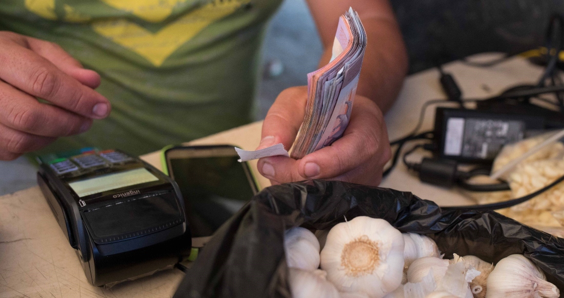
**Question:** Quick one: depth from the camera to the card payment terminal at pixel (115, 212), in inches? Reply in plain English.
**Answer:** The camera is separated from the card payment terminal at pixel (115, 212) by 17.7in.

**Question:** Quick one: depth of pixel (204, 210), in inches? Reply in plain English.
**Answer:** The camera is separated from pixel (204, 210) by 21.4in.

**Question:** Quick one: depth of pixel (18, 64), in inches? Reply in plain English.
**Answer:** The camera is separated from pixel (18, 64) by 20.7in.

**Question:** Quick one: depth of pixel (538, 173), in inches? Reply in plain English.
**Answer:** The camera is separated from pixel (538, 173) by 23.8in.

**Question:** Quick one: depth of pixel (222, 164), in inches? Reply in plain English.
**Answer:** The camera is separated from pixel (222, 164) by 24.0in.

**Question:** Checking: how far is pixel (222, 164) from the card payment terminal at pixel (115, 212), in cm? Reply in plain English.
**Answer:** Straight-line distance, pixel (222, 164) to the card payment terminal at pixel (115, 212): 17.8cm.

